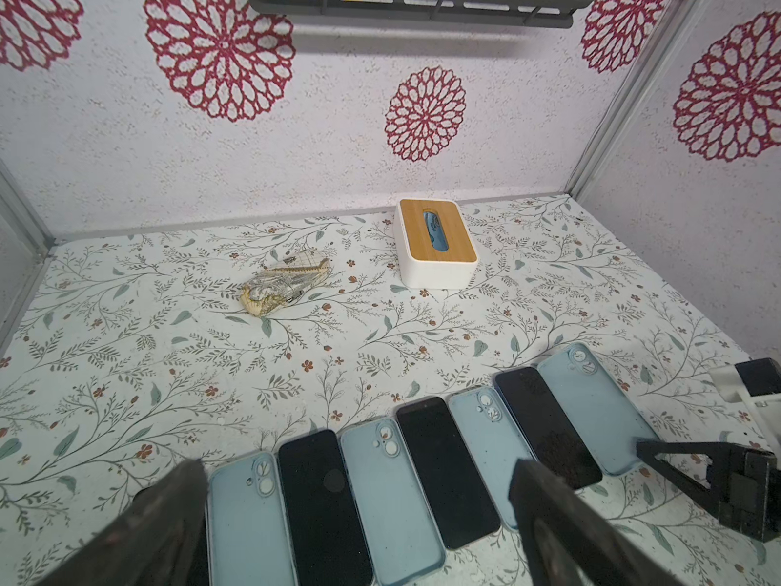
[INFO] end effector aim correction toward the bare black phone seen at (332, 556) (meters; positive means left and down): [0.022, 0.277]
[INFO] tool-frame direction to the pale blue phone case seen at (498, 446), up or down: down
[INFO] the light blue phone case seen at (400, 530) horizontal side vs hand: right
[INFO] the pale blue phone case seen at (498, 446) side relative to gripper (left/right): right
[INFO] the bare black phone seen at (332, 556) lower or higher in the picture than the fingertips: lower
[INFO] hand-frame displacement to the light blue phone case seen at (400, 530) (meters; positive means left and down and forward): [-0.048, 0.278, 0.141]
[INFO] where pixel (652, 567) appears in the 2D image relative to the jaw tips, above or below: below
